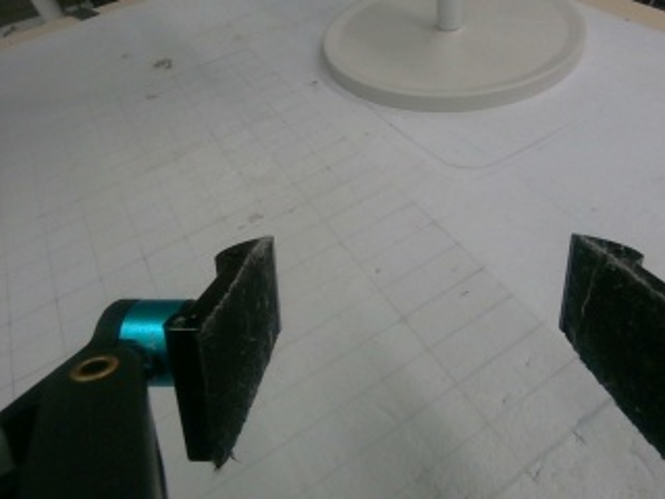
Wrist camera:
The distance between the lens and point (337, 154) is 0.293 m.
In the real scene, point (570, 75) and point (337, 154) are separated by 0.178 m, point to point.
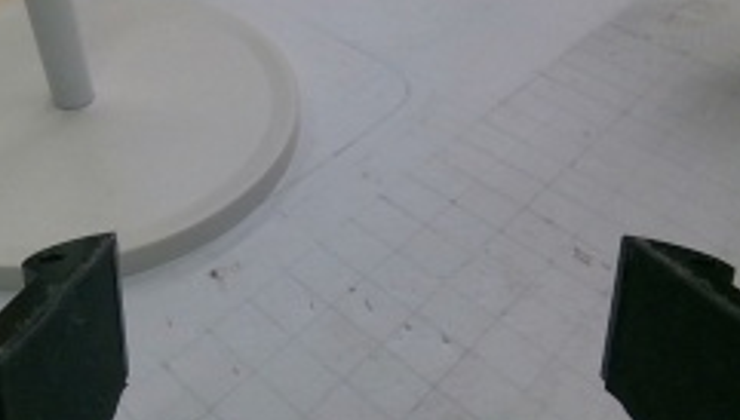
The distance between the lens and point (541, 4) is 0.428 m.
In the real scene, point (443, 78) and point (385, 363) are separated by 0.181 m, point to point.
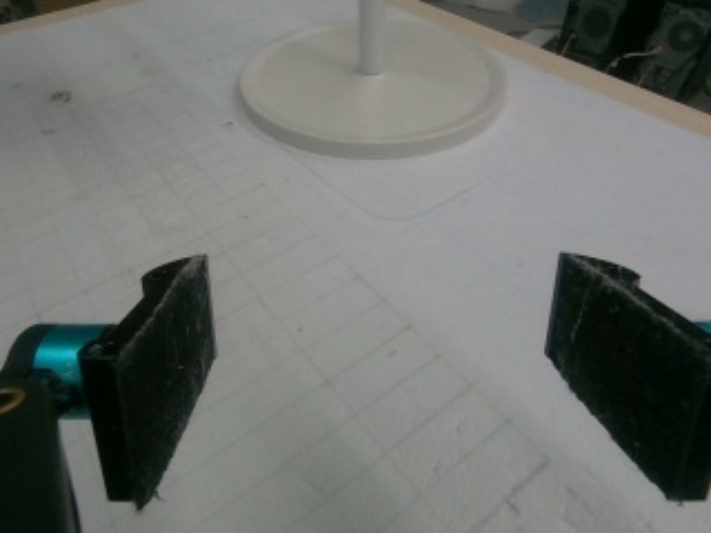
The distance between the lens and point (414, 369) is 0.213 m.
In the real scene, point (594, 325) and point (258, 285) are separated by 0.182 m, point to point.
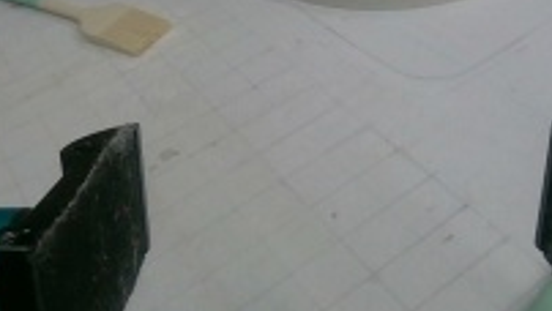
The distance between the lens and point (105, 257) is 0.086 m.
In the real scene, point (506, 39) and point (438, 274) are separated by 0.141 m, point to point.
